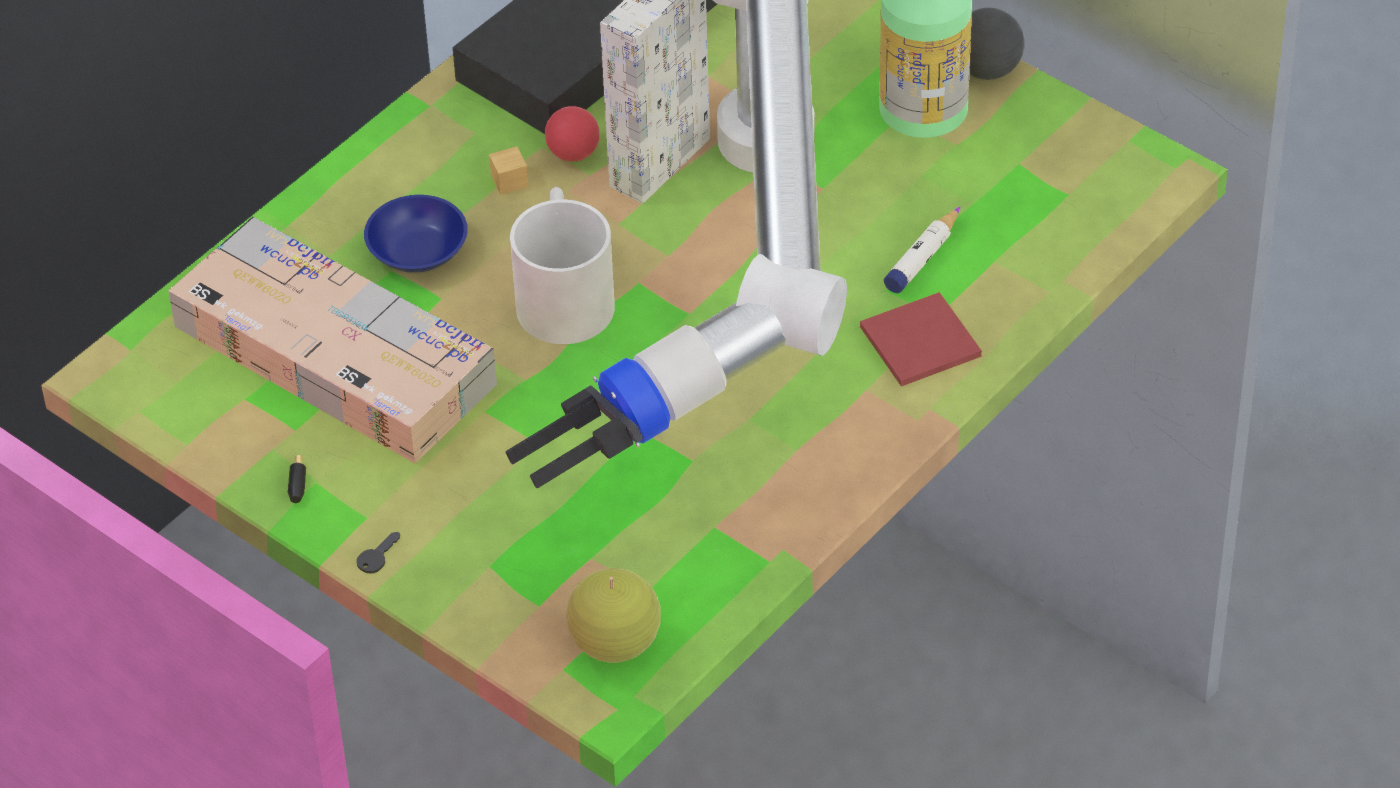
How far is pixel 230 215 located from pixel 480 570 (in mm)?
905

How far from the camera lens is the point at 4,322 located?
3426 millimetres

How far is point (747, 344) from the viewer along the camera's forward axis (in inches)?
108.79

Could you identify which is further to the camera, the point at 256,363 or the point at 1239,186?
the point at 1239,186

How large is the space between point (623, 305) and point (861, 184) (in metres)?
0.221

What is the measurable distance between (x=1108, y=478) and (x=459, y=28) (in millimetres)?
1076

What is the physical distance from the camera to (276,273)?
2953 millimetres

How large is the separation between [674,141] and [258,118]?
0.660 metres

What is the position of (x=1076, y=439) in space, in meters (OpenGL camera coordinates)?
(0.333, -0.040, -3.495)

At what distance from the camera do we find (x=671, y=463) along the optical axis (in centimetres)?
287.2

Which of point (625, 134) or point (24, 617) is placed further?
point (625, 134)

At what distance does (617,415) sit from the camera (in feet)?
9.014

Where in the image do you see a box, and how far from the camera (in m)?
[654,91], 2.983 m

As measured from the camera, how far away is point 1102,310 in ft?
9.839

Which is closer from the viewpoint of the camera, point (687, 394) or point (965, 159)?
point (687, 394)

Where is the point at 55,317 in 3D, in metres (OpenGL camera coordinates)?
(-0.568, 0.067, -3.482)

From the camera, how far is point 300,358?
2.895m

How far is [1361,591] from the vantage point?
145.53 inches

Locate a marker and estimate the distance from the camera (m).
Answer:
[920,253], 2.986 m
